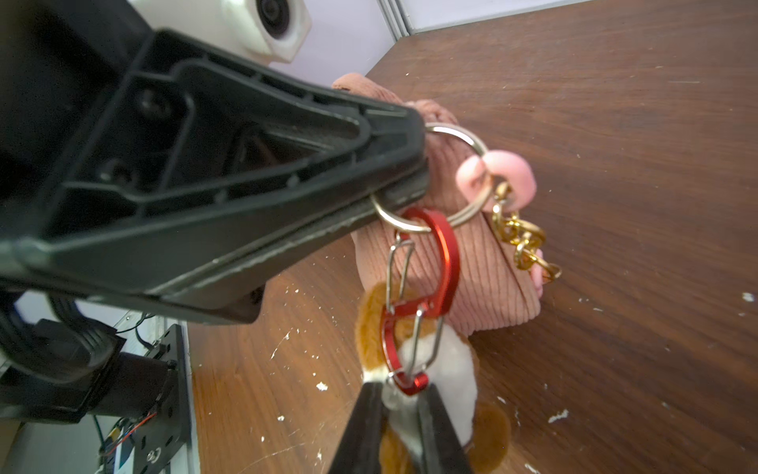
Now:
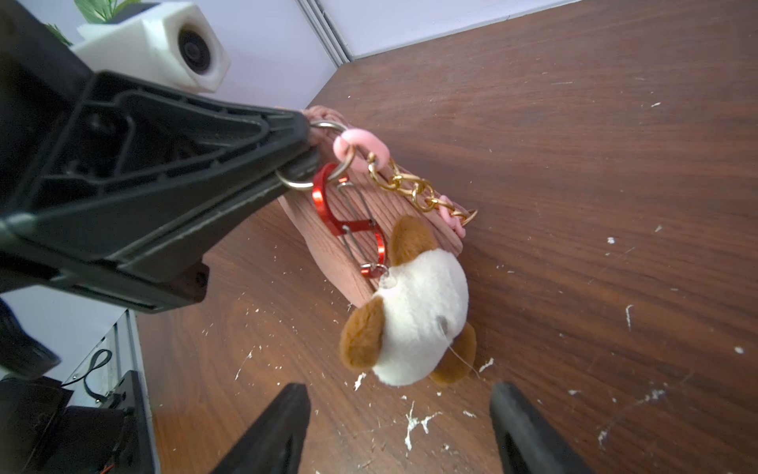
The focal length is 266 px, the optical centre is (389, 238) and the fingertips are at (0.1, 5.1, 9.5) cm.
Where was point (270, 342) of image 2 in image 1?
[308, 327]
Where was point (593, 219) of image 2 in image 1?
[722, 264]
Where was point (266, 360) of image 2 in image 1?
[303, 345]
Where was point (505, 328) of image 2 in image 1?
[586, 377]
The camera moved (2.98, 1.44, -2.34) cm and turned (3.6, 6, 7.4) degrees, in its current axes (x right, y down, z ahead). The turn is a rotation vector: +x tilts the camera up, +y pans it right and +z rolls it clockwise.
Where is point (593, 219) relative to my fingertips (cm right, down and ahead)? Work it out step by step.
Same point in image 1: (722, 264)
Lens distortion: small
Without the rotation = (722, 264) rotated by (-3.6, -6, -7.4) degrees = (661, 240)
Parallax in x = 661 − 593 = 68 px
Pixels from centre = 661 − 389 = 272 px
Depth = (focal length × move right − pixels from centre × move ahead) / parallax = (266 × 2.98 − 272 × (-2.34)) / 68 = (792.68 − (-636.48)) / 68 = 1429.16 / 68 = 21.0 cm
Right of the camera = (x − centre x) × depth / focal length = (593 − 389) × 21.0 / 266 = 16.1 cm
Down from the camera = (y − centre y) × depth / focal length = (219 − 238) × 21.0 / 266 = -1.5 cm
From the fingertips = (right, down, depth) − fingertips = (16.1, -1.5, 21.0) − (0.1, 5.1, 9.5) = (16.0, -6.6, 11.5) cm
Would closing now pinch that exact spot? no
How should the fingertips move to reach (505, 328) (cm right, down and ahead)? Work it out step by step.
Same point in image 1: (586, 377)
Lens distortion: small
Without the rotation = (586, 377) rotated by (-3.6, -6, -7.4) degrees = (567, 364)
Parallax in x = 567 − 505 = 62 px
Pixels from centre = 567 − 389 = 178 px
Depth = (focal length × move right − pixels from centre × move ahead) / parallax = (266 × 2.98 − 178 × (-2.34)) / 62 = (792.68 − (-416.52)) / 62 = 1209.2 / 62 = 19.5 cm
Right of the camera ≈ 8.4 cm
Down from the camera ≈ 6.2 cm
From the fingertips = (right, down, depth) − fingertips = (8.4, 6.2, 19.5) − (0.1, 5.1, 9.5) = (8.3, 1.1, 10.0) cm
Would closing now pinch that exact spot? no
